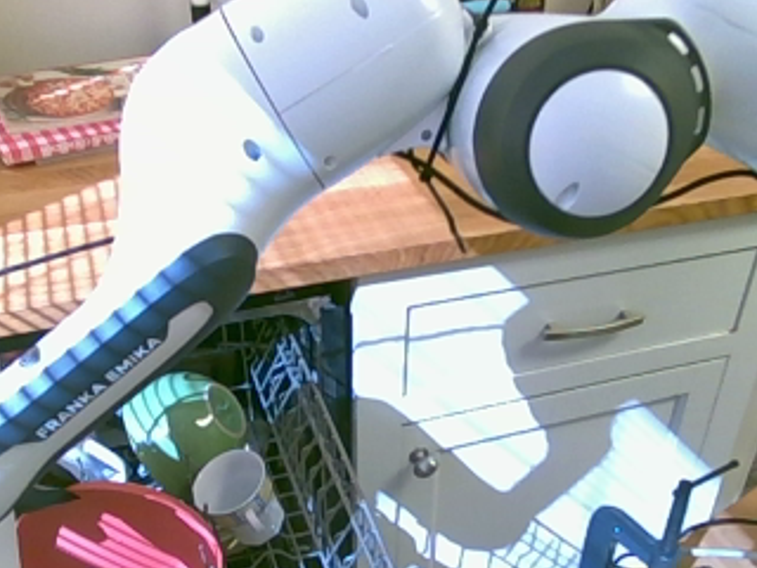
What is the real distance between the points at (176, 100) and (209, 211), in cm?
5.5
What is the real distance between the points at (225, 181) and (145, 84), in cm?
6.6
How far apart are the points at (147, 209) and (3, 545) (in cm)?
33.5
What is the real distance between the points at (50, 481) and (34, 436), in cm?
30.8
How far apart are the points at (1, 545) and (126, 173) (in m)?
0.336
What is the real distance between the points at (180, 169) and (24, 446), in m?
0.162
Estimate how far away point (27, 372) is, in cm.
46.3
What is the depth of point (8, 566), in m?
0.672
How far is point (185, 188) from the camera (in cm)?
44.8
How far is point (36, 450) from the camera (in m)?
0.488
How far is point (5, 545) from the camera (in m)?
0.677
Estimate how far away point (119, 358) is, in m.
0.463
